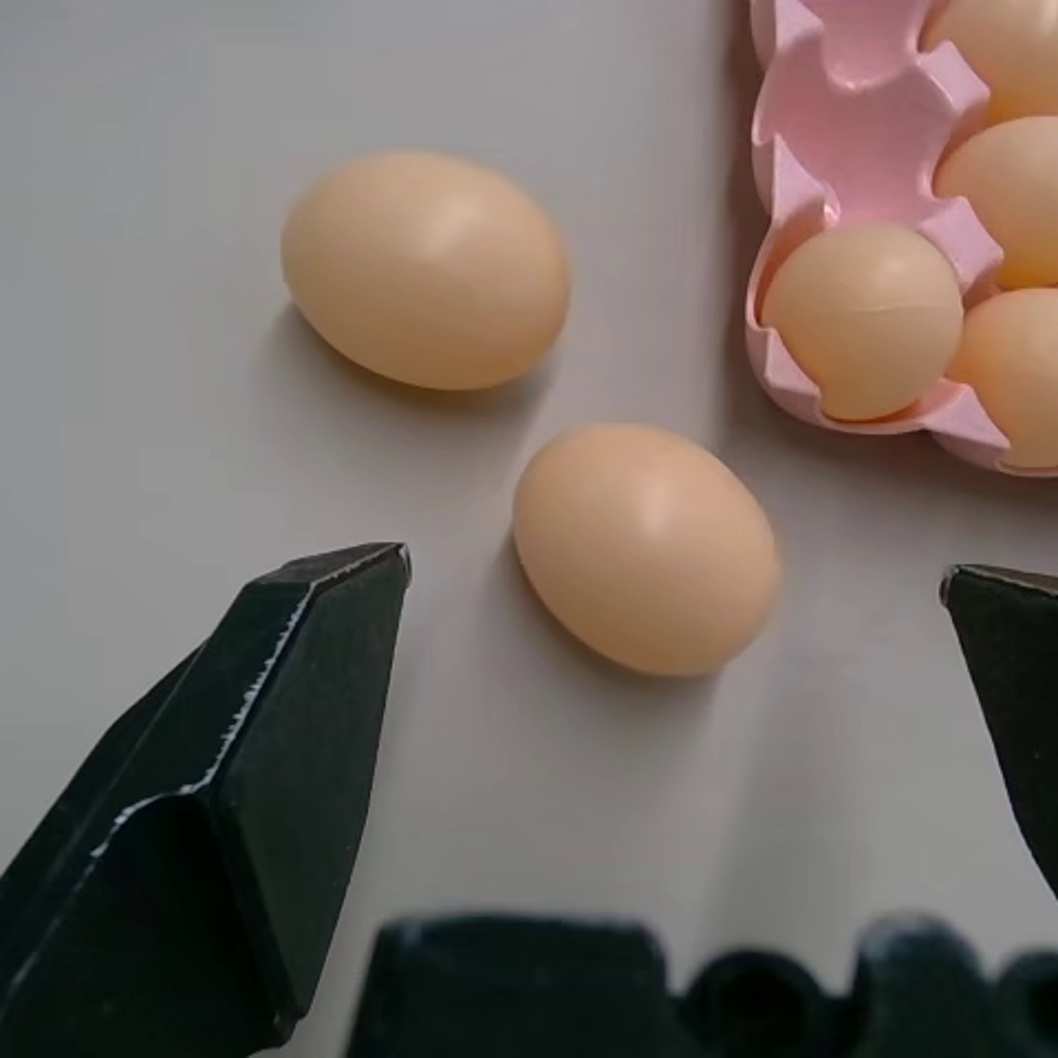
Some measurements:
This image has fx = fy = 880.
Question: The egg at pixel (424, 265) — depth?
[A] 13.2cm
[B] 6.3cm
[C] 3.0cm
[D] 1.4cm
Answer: [A]

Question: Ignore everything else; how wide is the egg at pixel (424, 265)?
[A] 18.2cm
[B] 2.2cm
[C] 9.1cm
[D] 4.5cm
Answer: [D]

